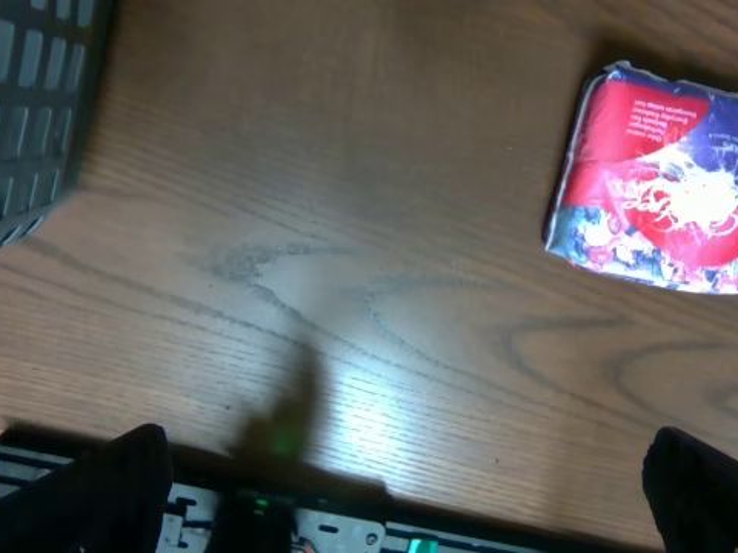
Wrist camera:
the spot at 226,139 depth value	34 cm.
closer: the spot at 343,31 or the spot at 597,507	The spot at 343,31.
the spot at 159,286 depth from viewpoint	37 cm.
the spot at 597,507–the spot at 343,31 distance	43 cm.
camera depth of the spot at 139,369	38 cm.
